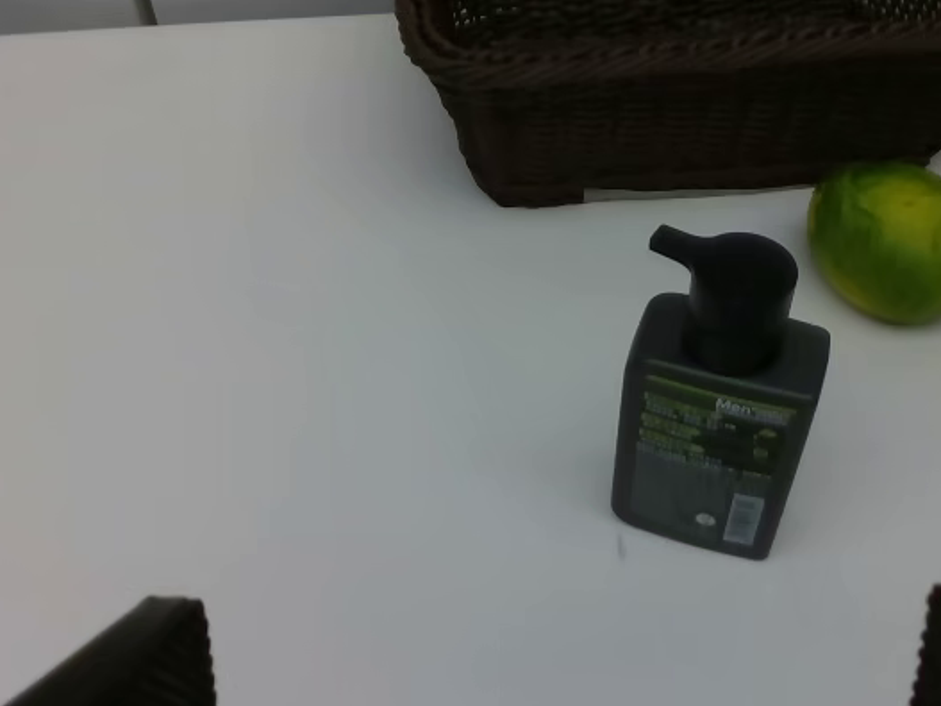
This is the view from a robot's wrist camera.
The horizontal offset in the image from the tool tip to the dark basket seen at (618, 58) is 34 millimeters right.
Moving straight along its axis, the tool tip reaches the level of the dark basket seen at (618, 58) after 368 millimeters.
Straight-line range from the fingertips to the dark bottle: 232 millimeters.
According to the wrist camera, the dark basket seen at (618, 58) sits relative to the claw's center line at 14 millimeters up.
